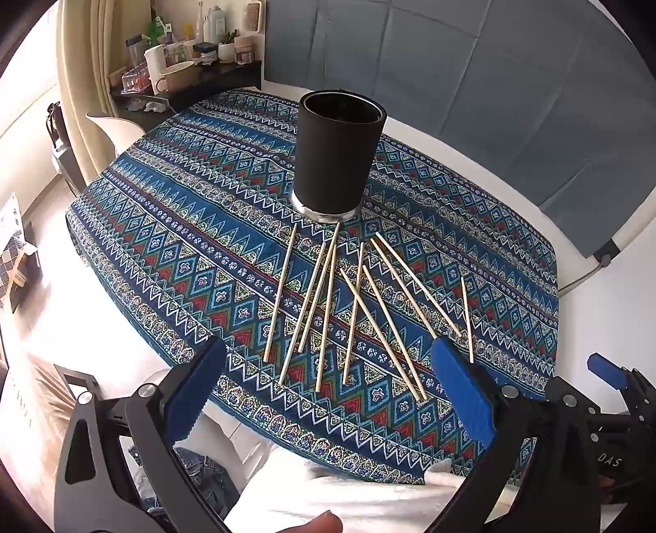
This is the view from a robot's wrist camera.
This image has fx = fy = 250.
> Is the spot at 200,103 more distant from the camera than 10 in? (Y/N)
Y.
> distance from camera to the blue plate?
I can't tell, because I don't see any blue plate.
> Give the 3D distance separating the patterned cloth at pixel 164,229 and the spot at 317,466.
15.4 in.
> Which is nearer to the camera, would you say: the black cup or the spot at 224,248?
The black cup.
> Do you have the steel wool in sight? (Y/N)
N.
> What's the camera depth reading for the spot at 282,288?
12.2 in.
